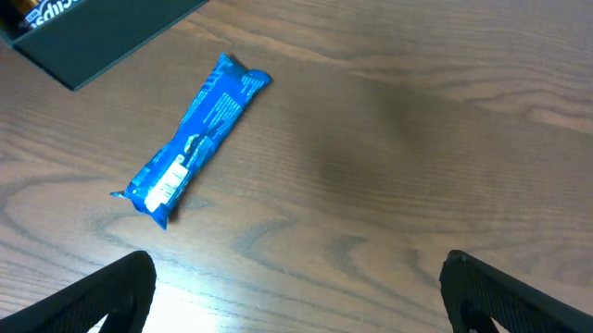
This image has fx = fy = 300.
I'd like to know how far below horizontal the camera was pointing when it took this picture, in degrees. 76 deg
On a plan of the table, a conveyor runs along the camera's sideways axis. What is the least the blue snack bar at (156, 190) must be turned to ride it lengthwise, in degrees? 57 deg
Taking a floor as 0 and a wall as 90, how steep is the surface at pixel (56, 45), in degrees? 89 deg
